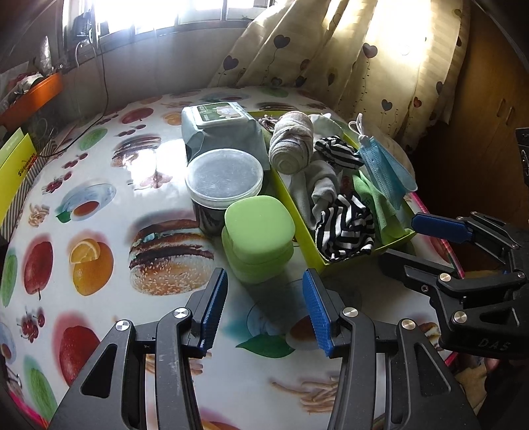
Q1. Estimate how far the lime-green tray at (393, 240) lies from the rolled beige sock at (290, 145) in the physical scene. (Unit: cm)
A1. 14.8 cm

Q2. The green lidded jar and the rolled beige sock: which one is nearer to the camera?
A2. the green lidded jar

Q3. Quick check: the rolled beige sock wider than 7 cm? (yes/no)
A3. no

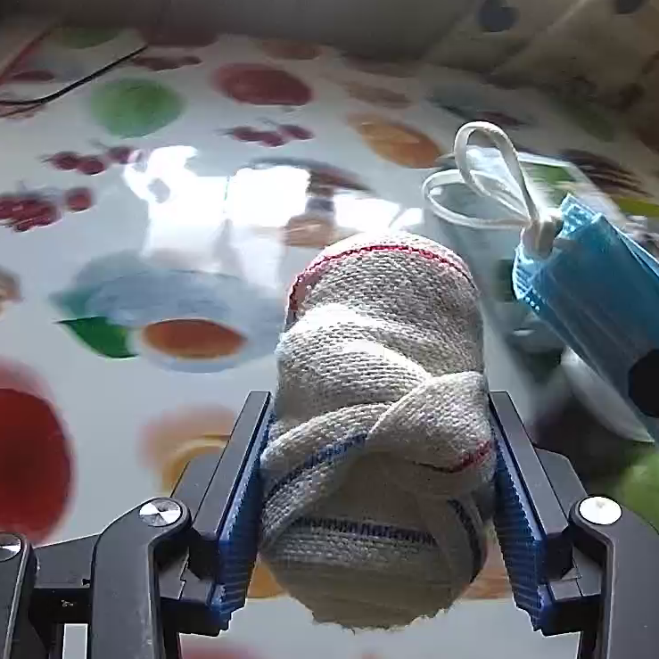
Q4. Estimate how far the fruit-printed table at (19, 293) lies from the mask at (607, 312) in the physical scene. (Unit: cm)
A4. 27.5 cm

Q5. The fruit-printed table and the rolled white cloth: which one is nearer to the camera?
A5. the rolled white cloth

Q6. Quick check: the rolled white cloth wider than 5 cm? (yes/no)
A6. no

